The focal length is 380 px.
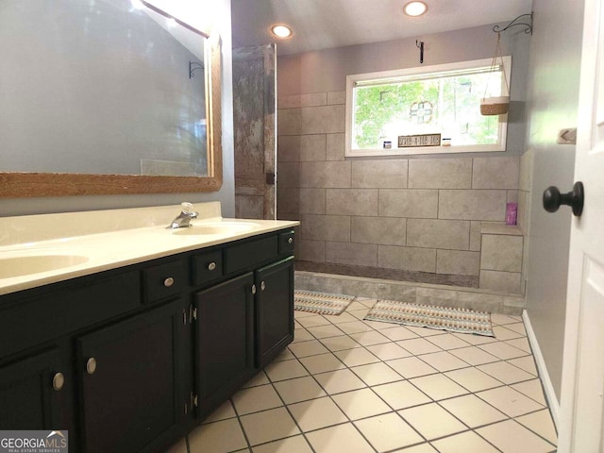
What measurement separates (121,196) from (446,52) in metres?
3.21

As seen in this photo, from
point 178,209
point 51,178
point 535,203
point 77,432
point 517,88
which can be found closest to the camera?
point 77,432

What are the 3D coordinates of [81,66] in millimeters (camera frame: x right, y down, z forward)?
(-958, -696, 1650)

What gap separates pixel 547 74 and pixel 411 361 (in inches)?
75.8

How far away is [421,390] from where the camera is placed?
1946mm

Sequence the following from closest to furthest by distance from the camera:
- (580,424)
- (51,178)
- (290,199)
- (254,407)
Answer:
1. (580,424)
2. (51,178)
3. (254,407)
4. (290,199)

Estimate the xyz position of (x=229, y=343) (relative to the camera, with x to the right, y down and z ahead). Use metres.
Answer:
(-0.33, 0.52, 1.71)

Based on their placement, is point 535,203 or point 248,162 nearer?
point 535,203

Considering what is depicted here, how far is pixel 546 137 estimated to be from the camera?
223cm

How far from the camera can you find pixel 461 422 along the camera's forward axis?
168 centimetres

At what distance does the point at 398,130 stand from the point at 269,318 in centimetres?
266

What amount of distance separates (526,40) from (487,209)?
1.51m

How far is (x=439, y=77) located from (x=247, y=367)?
10.7 ft

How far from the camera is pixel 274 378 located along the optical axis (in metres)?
2.06

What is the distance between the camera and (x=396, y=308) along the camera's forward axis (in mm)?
3207

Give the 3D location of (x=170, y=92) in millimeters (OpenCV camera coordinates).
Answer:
(-742, -758, 2139)

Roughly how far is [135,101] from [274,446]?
1.73 metres

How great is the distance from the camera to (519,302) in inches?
118

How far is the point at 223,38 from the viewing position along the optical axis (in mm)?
2449

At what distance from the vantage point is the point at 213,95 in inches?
93.7

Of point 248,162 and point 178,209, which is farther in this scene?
point 248,162

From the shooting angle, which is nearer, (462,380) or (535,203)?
(462,380)

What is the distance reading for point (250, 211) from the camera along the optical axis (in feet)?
11.8
